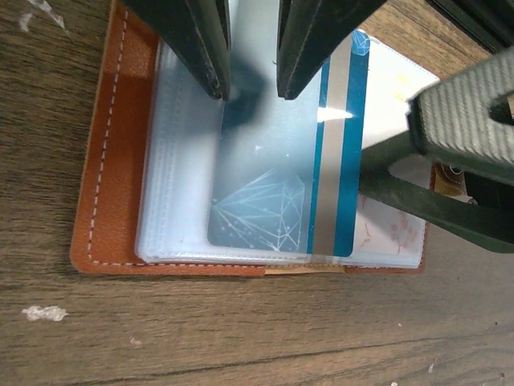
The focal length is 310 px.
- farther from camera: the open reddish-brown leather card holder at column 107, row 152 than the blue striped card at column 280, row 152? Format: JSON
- {"result": false}
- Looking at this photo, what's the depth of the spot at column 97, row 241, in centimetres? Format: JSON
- {"result_cm": 8.0}
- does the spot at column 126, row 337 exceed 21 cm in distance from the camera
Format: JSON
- {"result": false}
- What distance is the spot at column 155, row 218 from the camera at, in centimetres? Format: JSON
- {"result_cm": 8.3}
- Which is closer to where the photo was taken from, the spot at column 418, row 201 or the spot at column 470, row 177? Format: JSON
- {"result": "spot at column 418, row 201"}
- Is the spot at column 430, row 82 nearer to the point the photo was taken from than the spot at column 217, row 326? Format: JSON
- {"result": false}
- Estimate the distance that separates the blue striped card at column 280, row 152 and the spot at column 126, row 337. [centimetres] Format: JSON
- {"result_cm": 7.3}
